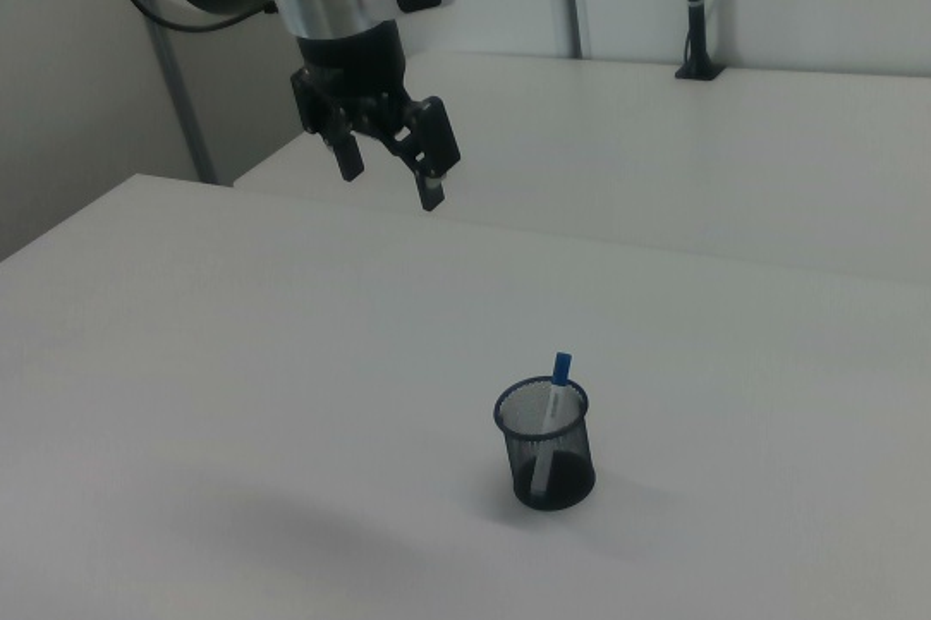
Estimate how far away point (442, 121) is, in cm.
80.7
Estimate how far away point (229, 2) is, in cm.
64.8
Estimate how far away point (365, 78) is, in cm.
77.8
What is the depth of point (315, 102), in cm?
86.7
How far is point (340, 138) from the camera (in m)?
0.886
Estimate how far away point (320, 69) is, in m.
0.776
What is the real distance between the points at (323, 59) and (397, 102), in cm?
6.8
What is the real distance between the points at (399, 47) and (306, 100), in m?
0.112
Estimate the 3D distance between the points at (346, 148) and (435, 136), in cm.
12.4
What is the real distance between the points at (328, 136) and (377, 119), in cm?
7.7
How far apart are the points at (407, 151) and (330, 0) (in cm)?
14.1
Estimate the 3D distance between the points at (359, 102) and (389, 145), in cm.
4.0
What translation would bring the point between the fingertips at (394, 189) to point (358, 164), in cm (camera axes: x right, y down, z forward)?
-3.4, -2.4, 1.8
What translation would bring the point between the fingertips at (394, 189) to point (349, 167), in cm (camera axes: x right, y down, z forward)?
-4.0, -2.0, 1.0
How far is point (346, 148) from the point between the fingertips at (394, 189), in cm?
5.4
